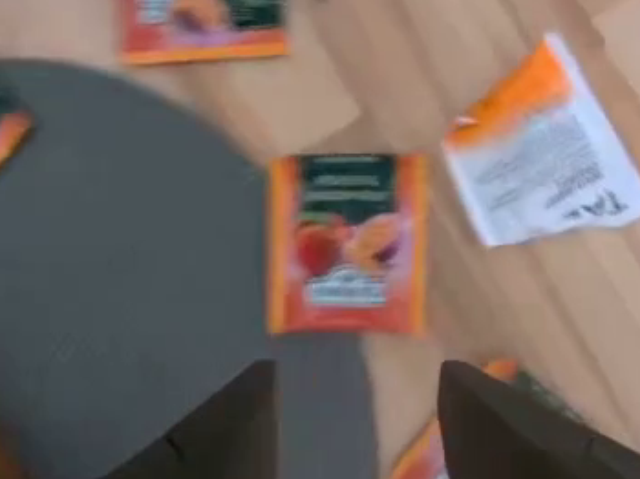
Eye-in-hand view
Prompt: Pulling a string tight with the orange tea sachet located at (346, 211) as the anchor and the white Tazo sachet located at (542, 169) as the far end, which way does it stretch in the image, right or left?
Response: right

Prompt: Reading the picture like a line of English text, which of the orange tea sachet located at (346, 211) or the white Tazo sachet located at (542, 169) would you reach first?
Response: the orange tea sachet

